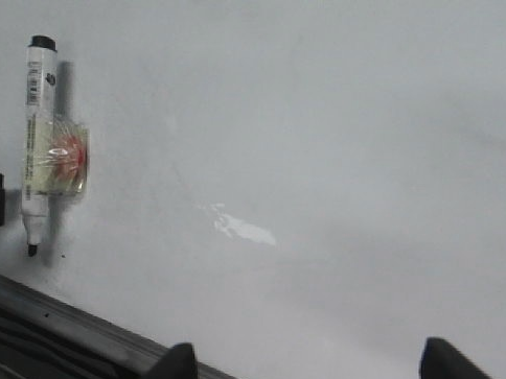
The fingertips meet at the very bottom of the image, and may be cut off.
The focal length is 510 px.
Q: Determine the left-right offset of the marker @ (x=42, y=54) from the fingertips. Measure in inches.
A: Left: 6.3 inches
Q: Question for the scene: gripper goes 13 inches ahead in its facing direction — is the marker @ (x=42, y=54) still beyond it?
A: Nope
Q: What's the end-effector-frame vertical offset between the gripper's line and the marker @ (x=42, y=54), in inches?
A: Up: 2.6 inches
